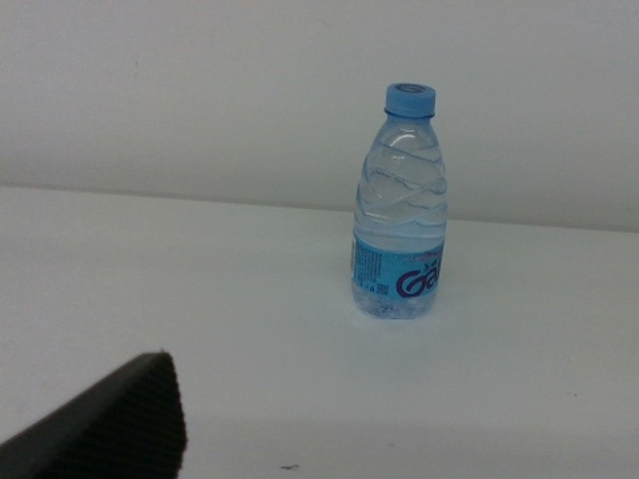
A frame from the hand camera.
Input: By how much should the gripper move forward to bring its tips level with the bottle seen at (400, 206)?
Output: Roughly 10.6 in.
Input: sideways move needed to align with the bottle seen at (400, 206)?
Output: About 0.1 in to the left, I think.
